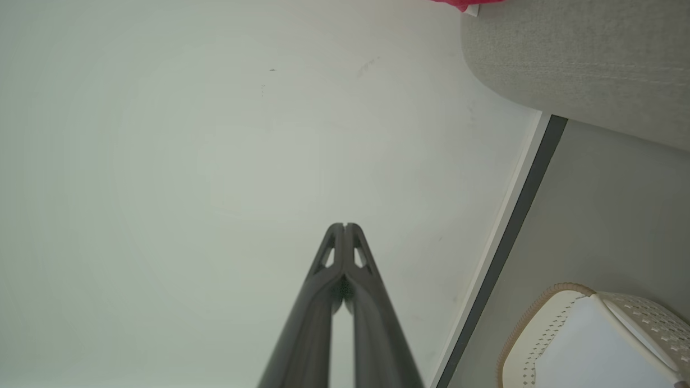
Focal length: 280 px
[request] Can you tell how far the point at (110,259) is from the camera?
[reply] 24.8in
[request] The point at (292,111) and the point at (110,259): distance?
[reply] 22.3in
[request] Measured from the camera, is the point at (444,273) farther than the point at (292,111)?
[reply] Yep
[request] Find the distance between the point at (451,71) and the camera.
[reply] 20.1in
